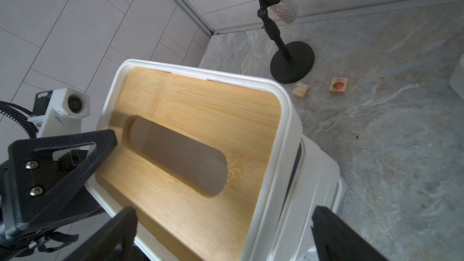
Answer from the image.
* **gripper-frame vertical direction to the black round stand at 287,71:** down
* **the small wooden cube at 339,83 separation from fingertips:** 15.8 inches
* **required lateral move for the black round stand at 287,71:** right
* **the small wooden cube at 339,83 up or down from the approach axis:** down
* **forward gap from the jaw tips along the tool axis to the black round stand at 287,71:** 16.3 inches
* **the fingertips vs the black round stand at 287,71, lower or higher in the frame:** lower
